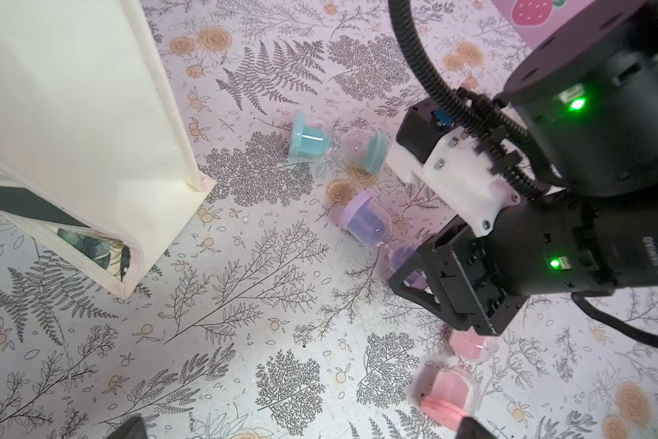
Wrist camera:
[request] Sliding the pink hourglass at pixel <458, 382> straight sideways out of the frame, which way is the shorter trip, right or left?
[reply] Right.
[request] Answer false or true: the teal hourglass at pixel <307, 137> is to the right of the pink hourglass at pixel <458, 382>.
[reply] False.
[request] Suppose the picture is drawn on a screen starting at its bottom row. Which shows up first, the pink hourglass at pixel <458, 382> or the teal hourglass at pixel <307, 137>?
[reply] The pink hourglass.
